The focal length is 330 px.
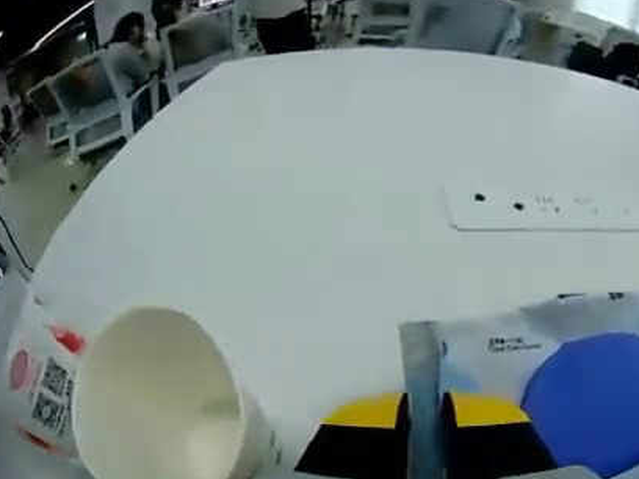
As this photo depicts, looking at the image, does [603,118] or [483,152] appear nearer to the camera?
[483,152]

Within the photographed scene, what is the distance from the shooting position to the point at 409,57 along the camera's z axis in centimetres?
58.7

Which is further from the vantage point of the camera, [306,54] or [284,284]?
[306,54]

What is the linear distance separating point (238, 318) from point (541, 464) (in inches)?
7.01

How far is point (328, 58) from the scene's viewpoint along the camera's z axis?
2.006 feet

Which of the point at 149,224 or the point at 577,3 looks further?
the point at 577,3

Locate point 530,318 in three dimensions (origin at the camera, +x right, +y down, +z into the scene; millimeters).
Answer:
(96, 38, 129)

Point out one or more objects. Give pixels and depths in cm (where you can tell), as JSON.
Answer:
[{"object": "blue disc", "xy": [605, 403], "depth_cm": 9.1}, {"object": "socket strip", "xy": [570, 208], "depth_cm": 22.4}, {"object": "plastic bottle", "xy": [25, 371]}, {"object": "white table", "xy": [337, 165], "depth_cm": 30.4}, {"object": "paper cup", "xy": [163, 407]}]

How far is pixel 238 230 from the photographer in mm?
256

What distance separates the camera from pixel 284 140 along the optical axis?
1.164 feet

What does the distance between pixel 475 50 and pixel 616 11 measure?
2.745 m

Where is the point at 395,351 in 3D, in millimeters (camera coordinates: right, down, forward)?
(39, 60, 167)

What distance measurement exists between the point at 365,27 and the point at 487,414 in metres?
3.040

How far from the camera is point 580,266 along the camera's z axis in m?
0.181

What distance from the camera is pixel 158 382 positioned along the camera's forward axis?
0.125 metres

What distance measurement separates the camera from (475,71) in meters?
0.507

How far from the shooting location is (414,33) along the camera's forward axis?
1.034 metres

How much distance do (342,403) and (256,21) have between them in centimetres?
265.0
